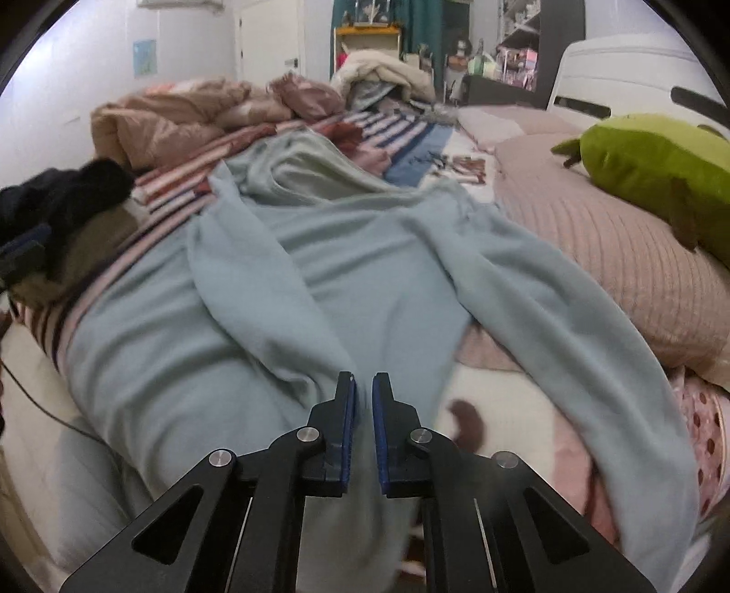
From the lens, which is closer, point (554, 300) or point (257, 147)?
point (554, 300)

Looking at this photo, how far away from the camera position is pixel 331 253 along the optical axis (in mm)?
256

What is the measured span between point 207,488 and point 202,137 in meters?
1.020

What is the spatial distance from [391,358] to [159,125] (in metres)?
0.902

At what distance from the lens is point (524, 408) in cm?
14.7

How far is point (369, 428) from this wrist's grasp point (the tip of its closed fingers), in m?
0.032

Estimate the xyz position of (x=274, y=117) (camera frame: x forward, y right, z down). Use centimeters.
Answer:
(87.2, -32.9, -75.4)

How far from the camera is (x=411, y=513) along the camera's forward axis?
0.115 m

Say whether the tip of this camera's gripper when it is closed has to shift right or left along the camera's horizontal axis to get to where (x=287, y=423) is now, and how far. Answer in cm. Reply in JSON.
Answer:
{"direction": "left", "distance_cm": 4.2}

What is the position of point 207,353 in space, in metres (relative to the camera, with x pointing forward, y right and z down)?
(0.174, -0.106, 0.031)

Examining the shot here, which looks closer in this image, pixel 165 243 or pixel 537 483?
pixel 537 483

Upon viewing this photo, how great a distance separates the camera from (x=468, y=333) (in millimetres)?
186

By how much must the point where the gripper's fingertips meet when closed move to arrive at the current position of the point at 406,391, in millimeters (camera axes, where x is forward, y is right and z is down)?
(32, 27, 12)

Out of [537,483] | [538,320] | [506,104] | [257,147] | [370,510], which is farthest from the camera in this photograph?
[506,104]

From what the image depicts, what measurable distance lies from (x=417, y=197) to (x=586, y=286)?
0.234m

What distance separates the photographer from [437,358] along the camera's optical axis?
17.3 centimetres

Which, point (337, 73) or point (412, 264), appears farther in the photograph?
point (337, 73)

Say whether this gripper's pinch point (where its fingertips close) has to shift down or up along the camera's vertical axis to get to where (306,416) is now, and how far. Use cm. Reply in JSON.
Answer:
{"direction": "down", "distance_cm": 2.5}

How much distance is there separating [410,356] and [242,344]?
0.111 meters

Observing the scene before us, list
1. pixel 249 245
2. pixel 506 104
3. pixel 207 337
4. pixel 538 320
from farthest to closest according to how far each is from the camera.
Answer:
pixel 506 104
pixel 249 245
pixel 207 337
pixel 538 320

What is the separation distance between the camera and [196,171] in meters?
0.522

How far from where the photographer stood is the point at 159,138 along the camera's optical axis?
21.02 inches

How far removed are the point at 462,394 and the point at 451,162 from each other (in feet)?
1.725

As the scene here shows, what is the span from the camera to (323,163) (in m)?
0.316

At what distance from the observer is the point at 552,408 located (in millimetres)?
144

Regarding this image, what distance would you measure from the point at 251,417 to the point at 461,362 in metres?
0.138

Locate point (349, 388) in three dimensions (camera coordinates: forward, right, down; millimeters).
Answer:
(109, -4, 31)
